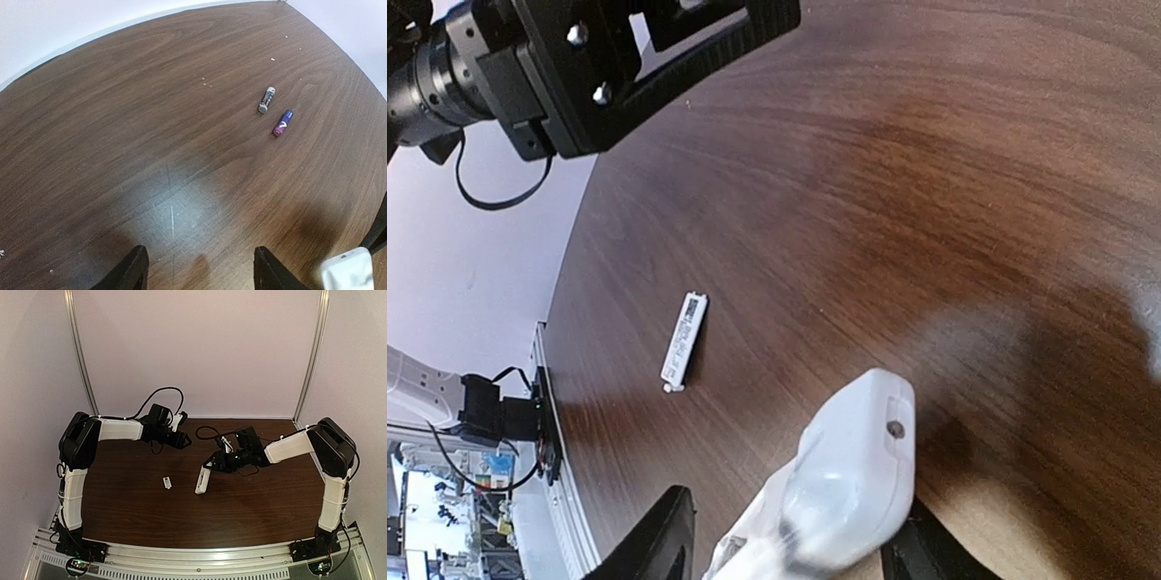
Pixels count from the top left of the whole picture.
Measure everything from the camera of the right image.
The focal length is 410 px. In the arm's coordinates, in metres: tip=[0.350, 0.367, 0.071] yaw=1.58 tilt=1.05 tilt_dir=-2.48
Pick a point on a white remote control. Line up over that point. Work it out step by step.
White remote control: at (852, 477)
Going straight down, the gripper lands at: (902, 479)
Offset right in the picture: about 0.028 m (as if seen from straight overhead; perspective puts the point's pixel left of the landing spot)
Offset up in the picture: about 0.011 m
Picture right, in the arm's axes = (cos(yaw), sin(yaw)) = (cos(1.58), sin(1.58)) = (-0.009, 1.000)
Picture up, in the arm's axes = (-sin(yaw), cos(yaw)) = (-1.000, -0.009)
Move = offset right * picture right + offset up * picture up = 0.028 * (-0.009, 1.000) + 0.011 * (-1.000, -0.009) = (-0.011, 0.028) m
Target = tip + move = (0.350, 0.367) + (-0.011, 0.028) = (0.339, 0.395) m
Distance to move = sqrt((-0.011)^2 + 0.028^2) = 0.030 m
Lined up before the move (within 0.02 m)? 0.030 >= 0.02, so no
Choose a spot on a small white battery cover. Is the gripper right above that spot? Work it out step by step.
Small white battery cover: at (684, 342)
Going straight down, the gripper lands at: (902, 479)
Offset right in the picture: about -0.136 m
Offset up in the picture: about 0.072 m
Picture right, in the arm's axes = (cos(yaw), sin(yaw)) = (cos(1.58), sin(1.58)) = (-0.009, 1.000)
Picture up, in the arm's axes = (-sin(yaw), cos(yaw)) = (-1.000, -0.009)
Move = offset right * picture right + offset up * picture up = -0.136 * (-0.009, 1.000) + 0.072 * (-1.000, -0.009) = (-0.071, -0.137) m
Target = tip + move = (0.350, 0.367) + (-0.071, -0.137) = (0.279, 0.230) m
Distance to move = sqrt((-0.071)^2 + (-0.137)^2) = 0.154 m
Lined up (within 0.02 m)? 0.154 >= 0.02, so no
